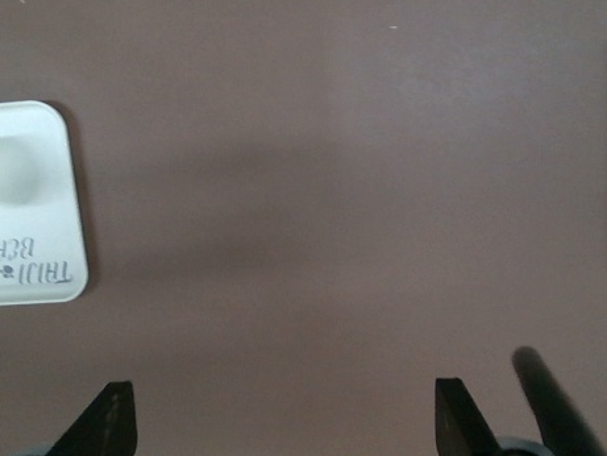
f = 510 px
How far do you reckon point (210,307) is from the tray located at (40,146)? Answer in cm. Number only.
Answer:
25.2
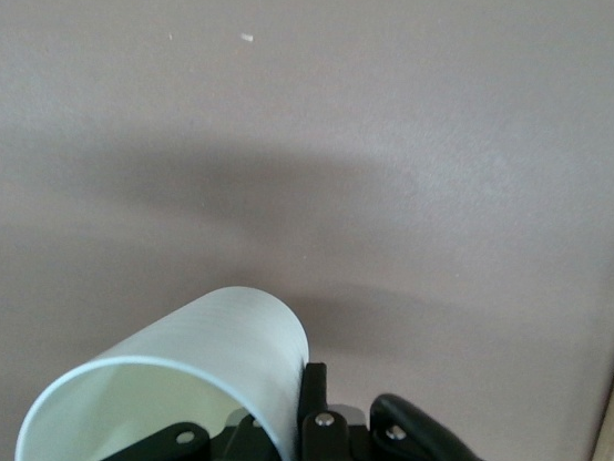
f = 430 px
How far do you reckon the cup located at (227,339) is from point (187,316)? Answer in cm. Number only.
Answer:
2.0
